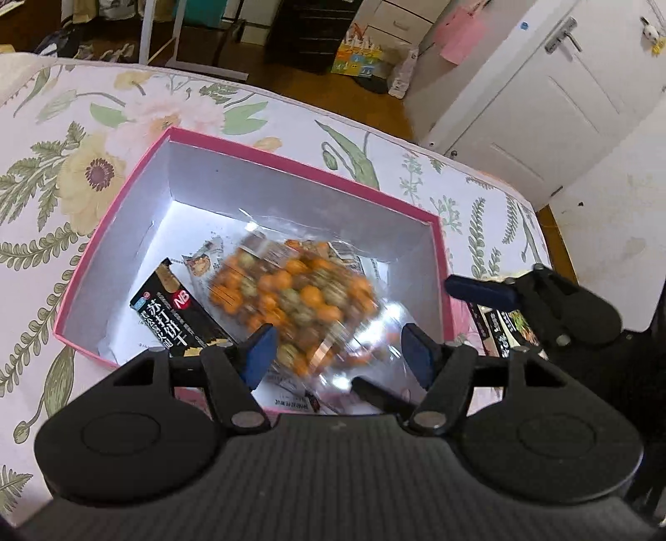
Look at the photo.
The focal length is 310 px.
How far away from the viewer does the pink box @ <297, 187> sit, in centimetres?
30.1
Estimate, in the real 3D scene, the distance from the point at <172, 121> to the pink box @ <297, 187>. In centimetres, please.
25.3
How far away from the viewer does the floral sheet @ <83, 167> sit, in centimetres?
28.8
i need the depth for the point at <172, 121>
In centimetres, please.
38.0
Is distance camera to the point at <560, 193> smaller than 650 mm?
No
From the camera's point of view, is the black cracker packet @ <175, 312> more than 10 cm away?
Yes
